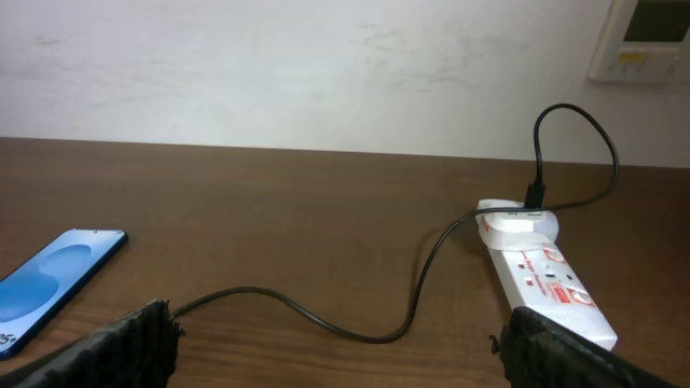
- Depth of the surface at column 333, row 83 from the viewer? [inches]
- About 22.8 in.
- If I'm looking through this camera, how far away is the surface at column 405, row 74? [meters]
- About 0.564 m.
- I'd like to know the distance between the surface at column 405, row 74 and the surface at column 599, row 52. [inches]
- About 11.4 in.
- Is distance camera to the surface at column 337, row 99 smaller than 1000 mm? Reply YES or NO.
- YES.
